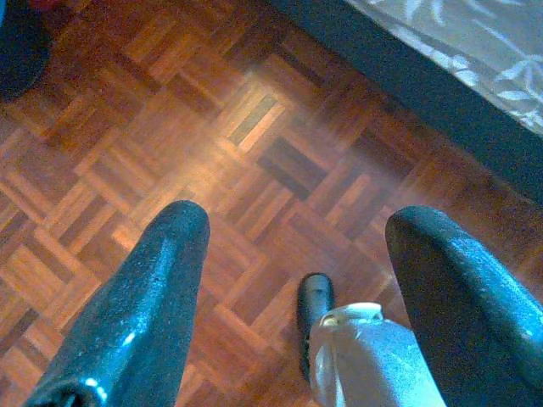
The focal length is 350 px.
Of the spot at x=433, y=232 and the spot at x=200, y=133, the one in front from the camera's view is the spot at x=433, y=232.
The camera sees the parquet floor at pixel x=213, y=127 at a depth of 71.7 centimeters.
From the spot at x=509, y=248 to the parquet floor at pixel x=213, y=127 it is 64.7 centimeters.
